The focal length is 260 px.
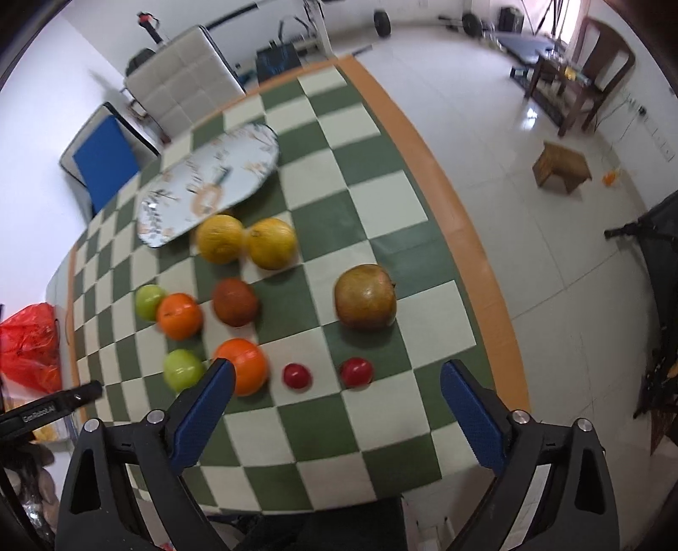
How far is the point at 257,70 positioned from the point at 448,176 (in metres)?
1.388

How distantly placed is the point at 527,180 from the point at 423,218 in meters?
1.174

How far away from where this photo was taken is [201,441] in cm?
7.0

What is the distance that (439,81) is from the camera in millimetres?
1172

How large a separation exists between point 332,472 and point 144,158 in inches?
52.95

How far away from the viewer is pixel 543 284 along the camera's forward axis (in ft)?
2.828

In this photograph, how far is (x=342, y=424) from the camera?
0.256m

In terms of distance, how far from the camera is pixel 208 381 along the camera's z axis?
3.39 inches

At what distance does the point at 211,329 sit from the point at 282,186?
0.696 feet

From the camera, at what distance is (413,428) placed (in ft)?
0.792

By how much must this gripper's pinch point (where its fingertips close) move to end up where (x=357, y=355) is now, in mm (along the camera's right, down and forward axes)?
(20, 35, 140)

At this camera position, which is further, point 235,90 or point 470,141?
point 470,141

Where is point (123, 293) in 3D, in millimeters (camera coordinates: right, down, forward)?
(-392, 11, 361)

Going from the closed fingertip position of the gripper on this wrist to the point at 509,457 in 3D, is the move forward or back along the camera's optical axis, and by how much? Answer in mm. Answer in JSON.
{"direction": "back", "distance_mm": 81}

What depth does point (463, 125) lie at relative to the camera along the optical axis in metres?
1.078

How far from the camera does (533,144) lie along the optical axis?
3.228 ft

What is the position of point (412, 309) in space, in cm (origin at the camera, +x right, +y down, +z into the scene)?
(8.0, 2.3, 26.7)

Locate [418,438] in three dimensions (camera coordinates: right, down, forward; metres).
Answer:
(0.087, 0.162, 0.238)

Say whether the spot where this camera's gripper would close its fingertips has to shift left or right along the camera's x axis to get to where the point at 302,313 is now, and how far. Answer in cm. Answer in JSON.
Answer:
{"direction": "left", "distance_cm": 3.9}

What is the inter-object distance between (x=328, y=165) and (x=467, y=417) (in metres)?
0.327

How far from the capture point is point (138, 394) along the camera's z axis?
316 millimetres

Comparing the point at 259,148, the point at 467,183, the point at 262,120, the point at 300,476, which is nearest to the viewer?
the point at 300,476

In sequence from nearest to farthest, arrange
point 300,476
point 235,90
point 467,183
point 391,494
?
point 391,494 < point 300,476 < point 235,90 < point 467,183

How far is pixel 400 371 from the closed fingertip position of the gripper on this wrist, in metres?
0.153

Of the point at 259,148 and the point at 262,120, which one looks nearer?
the point at 259,148

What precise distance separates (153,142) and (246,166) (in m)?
1.966
